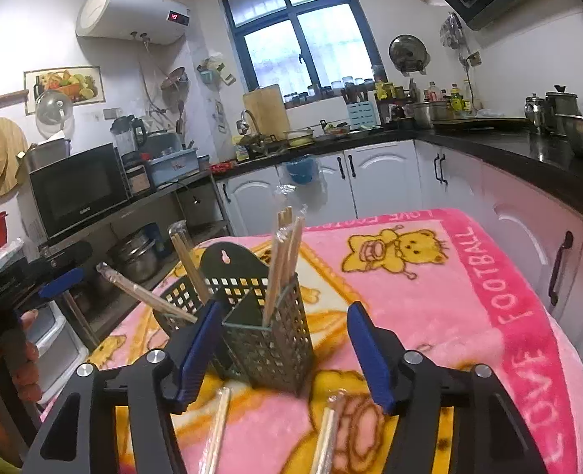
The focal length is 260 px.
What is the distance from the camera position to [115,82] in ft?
3.845

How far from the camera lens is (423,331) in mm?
279

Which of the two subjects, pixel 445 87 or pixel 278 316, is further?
pixel 445 87

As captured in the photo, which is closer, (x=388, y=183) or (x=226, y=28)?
(x=388, y=183)

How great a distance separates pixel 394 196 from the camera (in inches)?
54.33

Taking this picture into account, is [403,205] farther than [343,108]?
No

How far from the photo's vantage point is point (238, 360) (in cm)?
25.7

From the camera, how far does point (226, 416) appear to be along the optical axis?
0.234 meters

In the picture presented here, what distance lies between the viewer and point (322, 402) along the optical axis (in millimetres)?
231

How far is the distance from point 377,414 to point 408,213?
1.767 feet

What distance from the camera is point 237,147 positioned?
1.976 meters

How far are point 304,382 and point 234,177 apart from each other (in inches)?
58.38

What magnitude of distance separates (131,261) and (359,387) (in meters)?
1.081

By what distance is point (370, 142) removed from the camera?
130.0 centimetres

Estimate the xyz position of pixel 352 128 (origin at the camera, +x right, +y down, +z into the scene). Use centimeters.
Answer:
(45.3, -80.4, 174.8)

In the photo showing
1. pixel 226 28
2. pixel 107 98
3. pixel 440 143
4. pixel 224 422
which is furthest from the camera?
pixel 226 28

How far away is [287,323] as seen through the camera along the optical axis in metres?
0.239

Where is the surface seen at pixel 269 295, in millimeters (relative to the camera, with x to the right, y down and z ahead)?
(-18, 47, 202)

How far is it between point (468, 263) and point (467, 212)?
408mm

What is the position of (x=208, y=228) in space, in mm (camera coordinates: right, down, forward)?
(-540, -60, 1606)

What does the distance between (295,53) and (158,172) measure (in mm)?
1504

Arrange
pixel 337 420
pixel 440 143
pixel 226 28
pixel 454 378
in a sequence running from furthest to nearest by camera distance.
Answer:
pixel 226 28
pixel 440 143
pixel 337 420
pixel 454 378

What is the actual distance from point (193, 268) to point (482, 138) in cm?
72.8
